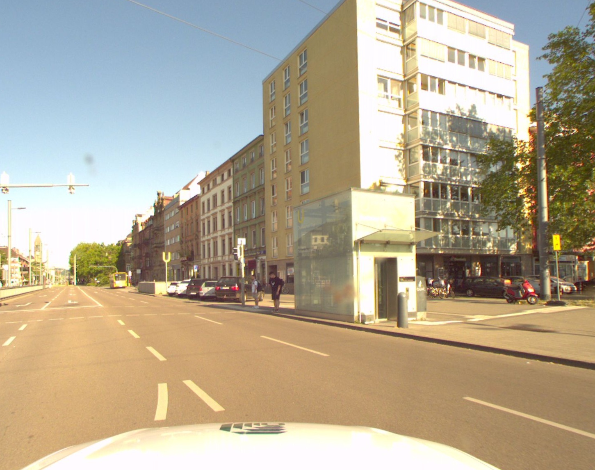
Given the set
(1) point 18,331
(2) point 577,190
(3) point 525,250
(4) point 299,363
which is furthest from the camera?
(3) point 525,250

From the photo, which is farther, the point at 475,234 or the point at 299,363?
the point at 475,234

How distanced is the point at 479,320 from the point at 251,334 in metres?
8.13

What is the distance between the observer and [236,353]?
753 centimetres

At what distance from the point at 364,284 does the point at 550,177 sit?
17.1 m

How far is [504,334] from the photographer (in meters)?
10.4

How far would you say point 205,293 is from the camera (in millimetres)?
27364

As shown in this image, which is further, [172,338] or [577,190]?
[577,190]

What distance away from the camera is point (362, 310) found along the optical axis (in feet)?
42.2

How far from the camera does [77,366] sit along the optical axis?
6283 mm

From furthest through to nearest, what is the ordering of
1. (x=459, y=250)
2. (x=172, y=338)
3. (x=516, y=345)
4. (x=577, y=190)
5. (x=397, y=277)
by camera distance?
1. (x=459, y=250)
2. (x=577, y=190)
3. (x=397, y=277)
4. (x=172, y=338)
5. (x=516, y=345)

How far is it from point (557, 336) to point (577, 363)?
3.16 meters

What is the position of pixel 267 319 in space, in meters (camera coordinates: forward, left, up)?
(14.42, 1.19, -3.08)

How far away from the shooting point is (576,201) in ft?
67.5

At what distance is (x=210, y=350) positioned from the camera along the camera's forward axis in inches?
309

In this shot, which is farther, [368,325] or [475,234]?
[475,234]

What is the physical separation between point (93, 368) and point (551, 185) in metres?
25.8

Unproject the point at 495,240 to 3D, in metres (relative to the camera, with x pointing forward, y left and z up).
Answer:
(35.30, -15.96, -0.64)

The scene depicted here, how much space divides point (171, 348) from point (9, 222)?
117 ft

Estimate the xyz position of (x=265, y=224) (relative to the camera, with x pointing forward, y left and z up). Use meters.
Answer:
(43.38, 3.69, 1.06)

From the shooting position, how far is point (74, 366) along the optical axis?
20.6 feet

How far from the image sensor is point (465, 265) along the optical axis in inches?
1403

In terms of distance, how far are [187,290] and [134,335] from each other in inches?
942
